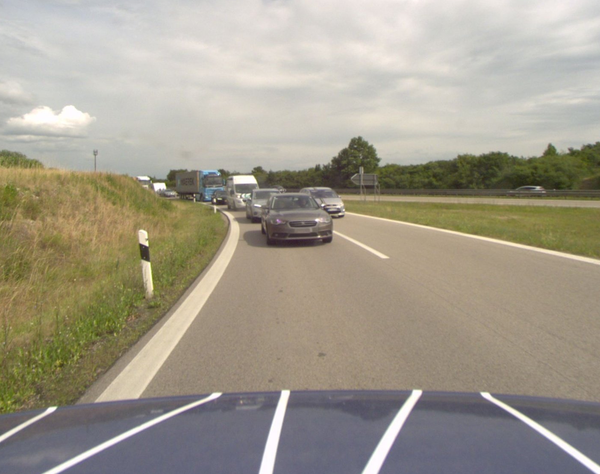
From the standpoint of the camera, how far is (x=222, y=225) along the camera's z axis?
731 inches

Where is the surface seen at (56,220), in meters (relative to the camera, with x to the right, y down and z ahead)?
(-7.60, -0.54, 11.88)

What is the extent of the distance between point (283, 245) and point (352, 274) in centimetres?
419

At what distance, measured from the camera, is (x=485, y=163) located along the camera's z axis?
62.6 m

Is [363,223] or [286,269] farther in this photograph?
[363,223]

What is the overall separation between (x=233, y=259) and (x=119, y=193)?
16.4 meters

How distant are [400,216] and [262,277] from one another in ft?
52.0

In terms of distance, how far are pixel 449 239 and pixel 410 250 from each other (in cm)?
226

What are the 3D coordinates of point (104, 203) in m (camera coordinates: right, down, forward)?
(-8.80, -1.52, 17.05)

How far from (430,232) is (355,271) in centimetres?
704

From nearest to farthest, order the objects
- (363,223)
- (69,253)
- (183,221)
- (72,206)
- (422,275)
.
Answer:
(422,275) → (69,253) → (72,206) → (363,223) → (183,221)

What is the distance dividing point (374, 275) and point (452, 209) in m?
24.9

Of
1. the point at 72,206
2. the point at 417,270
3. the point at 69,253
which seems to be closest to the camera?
the point at 417,270

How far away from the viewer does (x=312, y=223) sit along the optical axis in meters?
10.4

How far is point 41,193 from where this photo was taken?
42.7 ft

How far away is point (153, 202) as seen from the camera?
2597cm

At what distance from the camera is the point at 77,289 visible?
8.20 meters

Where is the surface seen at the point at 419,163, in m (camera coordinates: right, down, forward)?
(23.82, -14.77, 77.39)

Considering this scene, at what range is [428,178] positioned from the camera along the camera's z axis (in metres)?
68.4

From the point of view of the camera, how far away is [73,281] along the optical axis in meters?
8.73

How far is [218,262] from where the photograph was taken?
9251 millimetres

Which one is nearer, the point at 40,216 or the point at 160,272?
the point at 160,272

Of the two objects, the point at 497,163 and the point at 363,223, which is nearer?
the point at 363,223
